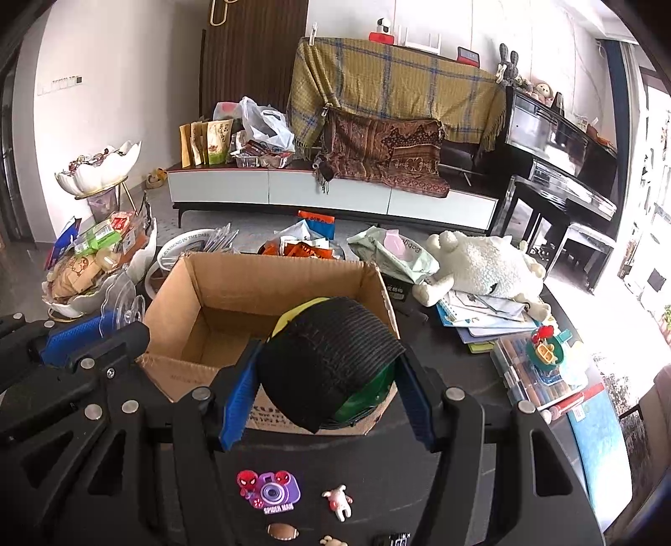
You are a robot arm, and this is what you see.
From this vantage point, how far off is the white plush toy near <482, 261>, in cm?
From the viewpoint of this photo, the white plush toy near <482, 261> is 40.4 centimetres away.

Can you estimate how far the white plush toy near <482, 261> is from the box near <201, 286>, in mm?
The segment joining the box near <201, 286> and the white plush toy near <482, 261> has a length of 450 millimetres.

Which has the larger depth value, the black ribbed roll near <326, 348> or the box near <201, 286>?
Of the black ribbed roll near <326, 348> and the box near <201, 286>, the camera is farther from the box.

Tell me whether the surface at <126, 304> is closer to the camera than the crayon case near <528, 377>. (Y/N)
Y

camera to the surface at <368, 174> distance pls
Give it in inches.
The surface at <368, 174> lies at roughly 49.2 inches from the camera.

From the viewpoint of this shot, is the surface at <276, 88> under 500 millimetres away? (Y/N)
N

